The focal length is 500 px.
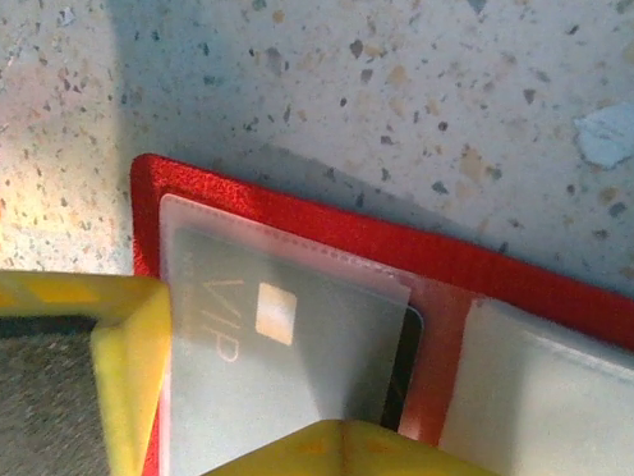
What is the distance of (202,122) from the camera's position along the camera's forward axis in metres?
0.10

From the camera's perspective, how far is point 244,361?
0.350 ft

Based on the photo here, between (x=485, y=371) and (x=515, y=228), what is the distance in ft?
0.07

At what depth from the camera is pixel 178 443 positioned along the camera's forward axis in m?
0.13

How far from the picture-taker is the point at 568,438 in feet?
0.23

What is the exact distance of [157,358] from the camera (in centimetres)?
9.4

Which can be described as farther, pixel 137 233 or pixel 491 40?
pixel 137 233

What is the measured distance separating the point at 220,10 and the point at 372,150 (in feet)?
0.13

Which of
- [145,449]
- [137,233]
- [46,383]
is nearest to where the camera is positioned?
[46,383]

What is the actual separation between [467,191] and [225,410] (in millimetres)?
75

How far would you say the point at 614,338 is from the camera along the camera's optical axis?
0.218 ft

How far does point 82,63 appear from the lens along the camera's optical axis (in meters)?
0.12

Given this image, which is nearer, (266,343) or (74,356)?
(74,356)

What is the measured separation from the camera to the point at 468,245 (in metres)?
0.08

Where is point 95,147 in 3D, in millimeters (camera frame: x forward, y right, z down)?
(128, -55, -22)

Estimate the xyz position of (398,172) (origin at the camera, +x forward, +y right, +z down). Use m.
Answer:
(0.082, 0.013, -0.011)

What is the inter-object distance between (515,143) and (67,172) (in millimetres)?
117

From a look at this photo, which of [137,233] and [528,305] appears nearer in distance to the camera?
[528,305]

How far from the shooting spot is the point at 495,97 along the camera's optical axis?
7.1cm

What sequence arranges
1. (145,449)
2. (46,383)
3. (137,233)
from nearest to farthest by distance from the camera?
1. (46,383)
2. (145,449)
3. (137,233)

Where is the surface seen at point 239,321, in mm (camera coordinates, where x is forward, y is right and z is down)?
(105, -16, 18)

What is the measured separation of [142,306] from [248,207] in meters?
0.03
